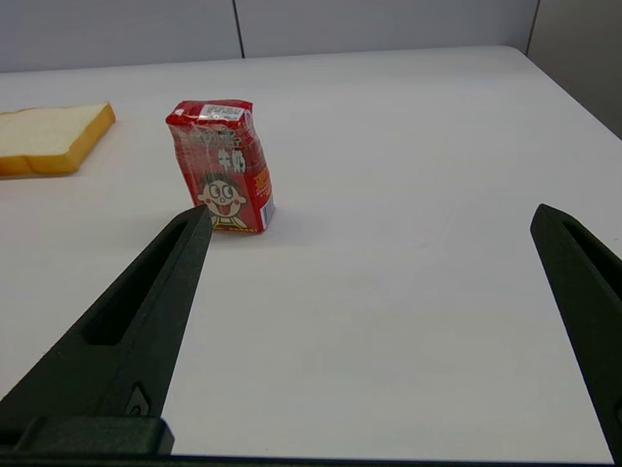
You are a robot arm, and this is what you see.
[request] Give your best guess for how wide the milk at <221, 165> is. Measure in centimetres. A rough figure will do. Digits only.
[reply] 5
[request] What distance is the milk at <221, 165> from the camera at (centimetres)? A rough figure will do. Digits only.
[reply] 26
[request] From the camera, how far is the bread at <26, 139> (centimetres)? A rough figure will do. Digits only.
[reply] 38
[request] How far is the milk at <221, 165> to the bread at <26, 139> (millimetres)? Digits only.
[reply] 253
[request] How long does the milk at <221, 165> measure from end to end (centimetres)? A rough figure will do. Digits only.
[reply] 9
